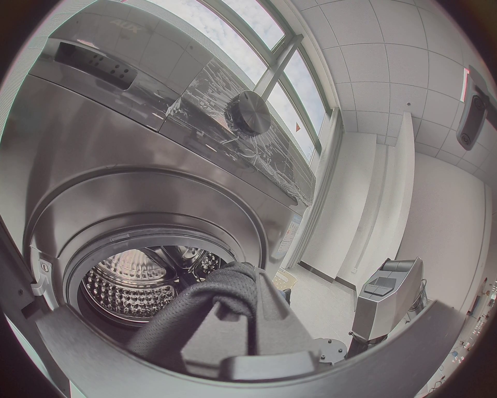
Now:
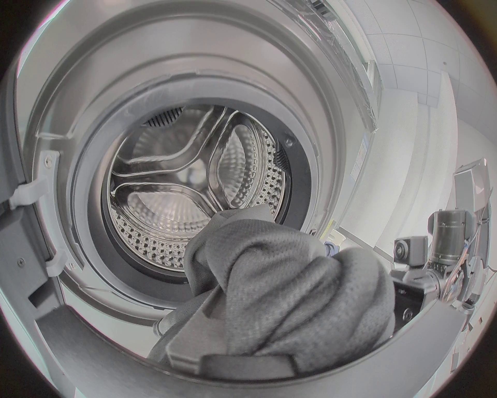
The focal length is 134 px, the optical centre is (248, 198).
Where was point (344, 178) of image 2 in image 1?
[270, 256]
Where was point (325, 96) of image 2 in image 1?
[243, 211]
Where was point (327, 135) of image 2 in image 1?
[247, 236]
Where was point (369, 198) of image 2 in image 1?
[327, 233]
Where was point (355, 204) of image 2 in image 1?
[314, 239]
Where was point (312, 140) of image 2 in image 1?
[228, 249]
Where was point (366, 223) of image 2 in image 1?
[326, 257]
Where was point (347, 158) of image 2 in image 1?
[272, 243]
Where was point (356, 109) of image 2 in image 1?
[282, 204]
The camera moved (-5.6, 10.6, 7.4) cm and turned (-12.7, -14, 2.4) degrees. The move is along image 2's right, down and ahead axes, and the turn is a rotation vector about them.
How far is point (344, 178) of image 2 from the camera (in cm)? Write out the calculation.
In image 1: (270, 256)
Lens distortion: too large to triangulate
Estimated depth ~ 22.9 cm
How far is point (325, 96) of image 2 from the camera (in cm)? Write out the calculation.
In image 1: (243, 211)
Lens distortion: too large to triangulate
Estimated depth ~ 13.3 cm
